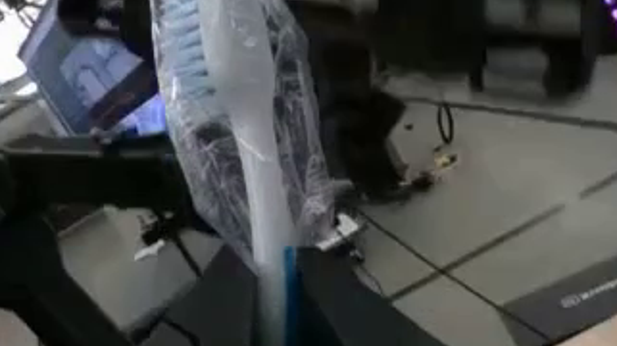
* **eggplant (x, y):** not in this picture
* **depth reading for pixel (546,296):** 1954 millimetres
* **closest between pixel (112,106) and pixel (275,271):** pixel (275,271)
* **farther of pixel (475,268) and the wrapped toothbrush:** pixel (475,268)
